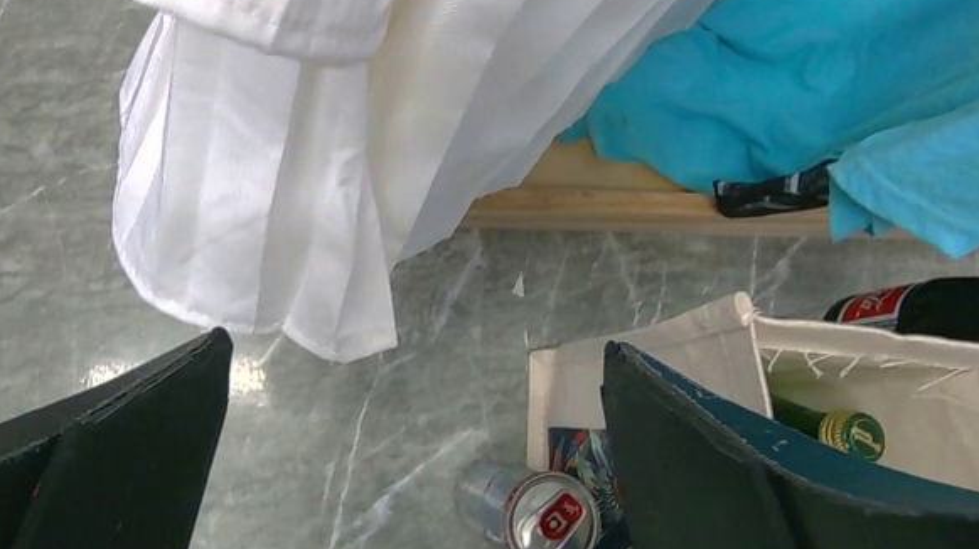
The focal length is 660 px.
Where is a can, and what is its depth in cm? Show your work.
Location: (538, 516)
Opposite edges: (502, 547), (555, 473)
Size in pixels = sqrt((555 - 502)^2 + (547 - 473)^2) = 91 px
True size ≈ 4.7 cm
Depth = focal length * true size / size in pixels = 660 * 4.7 / 91 = 34.1 cm
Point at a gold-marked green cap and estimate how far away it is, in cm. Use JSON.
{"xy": [853, 431], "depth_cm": 32.3}
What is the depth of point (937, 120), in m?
0.322
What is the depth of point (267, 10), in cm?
10.6
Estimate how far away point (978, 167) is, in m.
0.305
